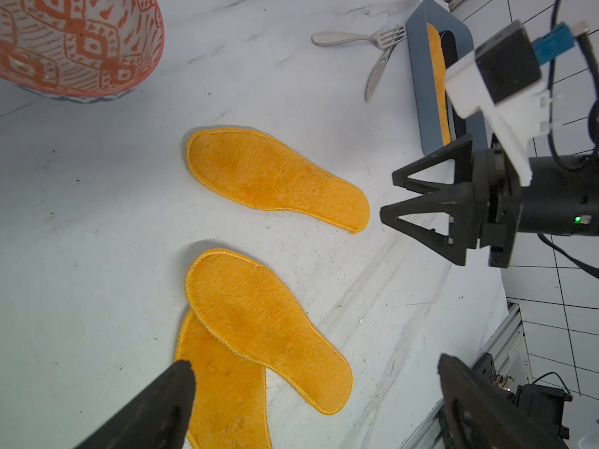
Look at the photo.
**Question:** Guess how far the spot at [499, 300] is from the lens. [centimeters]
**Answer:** 55.5 cm

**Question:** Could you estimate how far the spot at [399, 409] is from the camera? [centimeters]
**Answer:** 36.3 cm

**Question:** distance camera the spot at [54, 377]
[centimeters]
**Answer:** 18.0 cm

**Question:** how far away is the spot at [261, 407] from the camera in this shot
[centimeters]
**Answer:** 24.7 cm

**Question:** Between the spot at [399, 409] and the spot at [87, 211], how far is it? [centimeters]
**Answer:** 43.7 cm

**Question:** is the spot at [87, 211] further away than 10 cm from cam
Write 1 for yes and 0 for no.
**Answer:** 1

